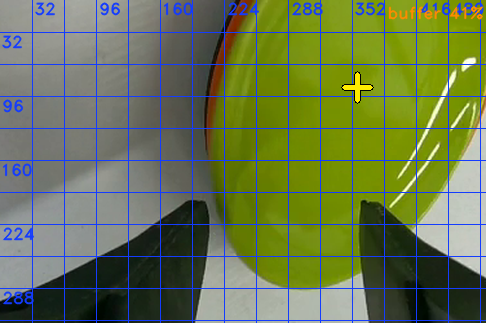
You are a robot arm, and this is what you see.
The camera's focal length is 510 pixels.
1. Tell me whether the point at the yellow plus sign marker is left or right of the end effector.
right
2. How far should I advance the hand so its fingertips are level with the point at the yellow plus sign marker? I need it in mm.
about 68 millimeters
